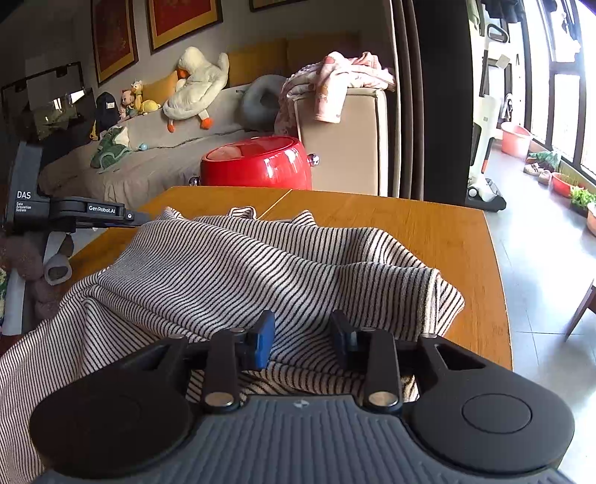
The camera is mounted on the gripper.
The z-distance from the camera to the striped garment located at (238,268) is 162mm.
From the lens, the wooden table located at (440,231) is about 273mm away.
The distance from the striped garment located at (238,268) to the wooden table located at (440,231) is 220mm.
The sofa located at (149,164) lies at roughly 1198mm from the camera.
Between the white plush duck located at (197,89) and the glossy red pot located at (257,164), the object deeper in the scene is the white plush duck.
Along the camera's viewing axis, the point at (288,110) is 806mm out.
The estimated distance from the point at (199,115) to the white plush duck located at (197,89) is 172mm.
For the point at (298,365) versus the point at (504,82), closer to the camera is the point at (298,365).
